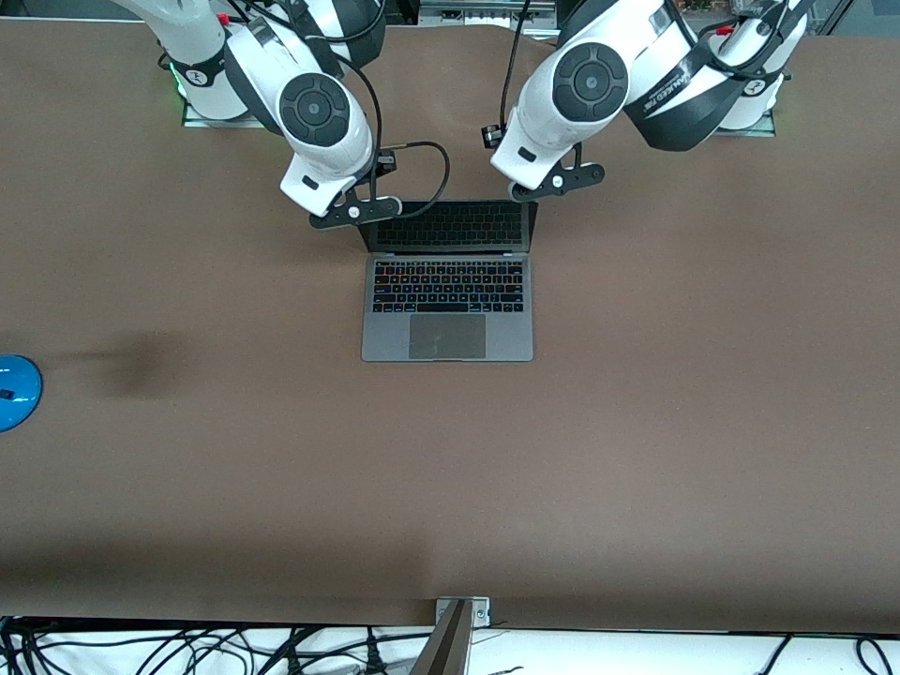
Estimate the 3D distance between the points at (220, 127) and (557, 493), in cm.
97.9
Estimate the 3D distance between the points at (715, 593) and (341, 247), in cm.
88.0
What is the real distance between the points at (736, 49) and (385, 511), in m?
0.810
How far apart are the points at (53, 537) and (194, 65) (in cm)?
85.6
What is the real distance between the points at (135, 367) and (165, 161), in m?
0.431
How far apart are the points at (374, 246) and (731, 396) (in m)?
0.702
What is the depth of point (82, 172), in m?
1.219
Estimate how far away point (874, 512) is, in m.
1.010
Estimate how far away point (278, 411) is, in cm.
106.2
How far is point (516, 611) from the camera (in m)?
0.961
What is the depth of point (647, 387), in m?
1.079
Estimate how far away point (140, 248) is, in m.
1.166
